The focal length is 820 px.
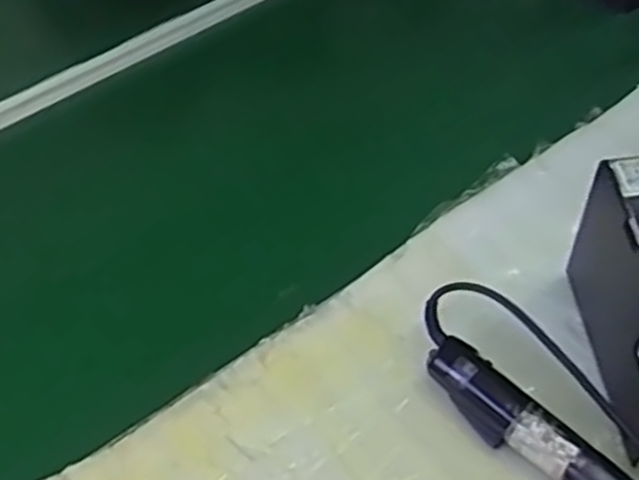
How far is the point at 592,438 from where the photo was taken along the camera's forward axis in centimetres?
62.2

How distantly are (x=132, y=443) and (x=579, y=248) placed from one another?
0.382 m

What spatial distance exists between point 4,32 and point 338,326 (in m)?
0.790

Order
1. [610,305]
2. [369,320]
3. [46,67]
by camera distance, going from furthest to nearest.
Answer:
[46,67] > [369,320] > [610,305]

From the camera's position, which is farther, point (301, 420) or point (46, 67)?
point (46, 67)

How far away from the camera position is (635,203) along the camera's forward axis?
0.571 meters

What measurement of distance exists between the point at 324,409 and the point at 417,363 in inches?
3.27

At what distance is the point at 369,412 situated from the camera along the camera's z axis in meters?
0.632

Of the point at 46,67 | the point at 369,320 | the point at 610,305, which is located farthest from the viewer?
the point at 46,67

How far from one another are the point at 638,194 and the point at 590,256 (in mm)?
82

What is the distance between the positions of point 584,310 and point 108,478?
0.394 m

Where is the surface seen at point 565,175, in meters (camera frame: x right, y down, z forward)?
(0.233, -0.060, 0.782)

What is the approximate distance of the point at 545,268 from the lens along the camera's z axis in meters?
0.717

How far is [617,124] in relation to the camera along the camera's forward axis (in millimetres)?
796

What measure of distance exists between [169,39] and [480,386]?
599mm

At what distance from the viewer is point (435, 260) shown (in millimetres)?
716

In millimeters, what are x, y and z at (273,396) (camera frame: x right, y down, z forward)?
(-36, 124, 648)

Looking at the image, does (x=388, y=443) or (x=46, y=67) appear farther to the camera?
(x=46, y=67)

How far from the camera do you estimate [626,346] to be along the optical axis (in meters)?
0.576

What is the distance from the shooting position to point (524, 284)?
70.1 centimetres

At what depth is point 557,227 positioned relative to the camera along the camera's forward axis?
74.3 cm

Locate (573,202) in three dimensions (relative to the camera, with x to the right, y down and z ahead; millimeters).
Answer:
(234, -34, 761)

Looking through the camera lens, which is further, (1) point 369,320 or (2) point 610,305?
(1) point 369,320
